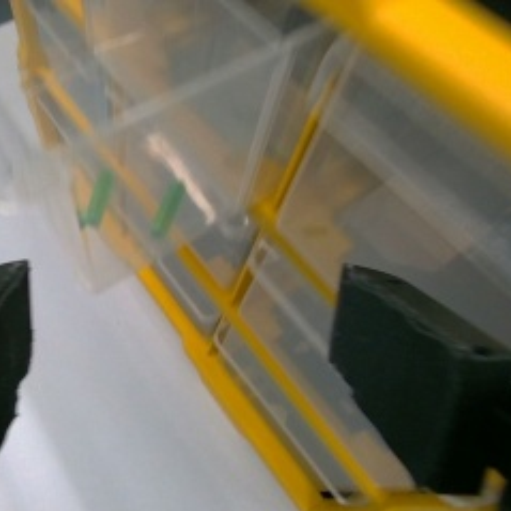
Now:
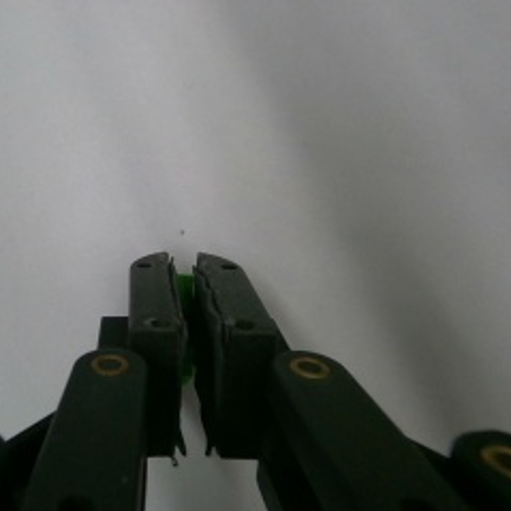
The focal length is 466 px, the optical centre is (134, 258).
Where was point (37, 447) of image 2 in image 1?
on the gripper
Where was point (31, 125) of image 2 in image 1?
out of view
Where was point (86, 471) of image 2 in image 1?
on the gripper
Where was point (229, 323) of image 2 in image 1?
on the gripper
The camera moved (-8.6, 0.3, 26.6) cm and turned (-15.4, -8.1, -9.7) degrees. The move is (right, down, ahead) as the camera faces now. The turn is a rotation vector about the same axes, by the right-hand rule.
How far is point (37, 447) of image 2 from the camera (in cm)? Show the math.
Match in image 1: it moves with the camera, so can't triangulate
Estimated depth ~ 6.6 cm
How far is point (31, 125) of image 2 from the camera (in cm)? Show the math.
Match in image 1: out of view, so can't triangulate
Estimated depth ~ 12.8 cm
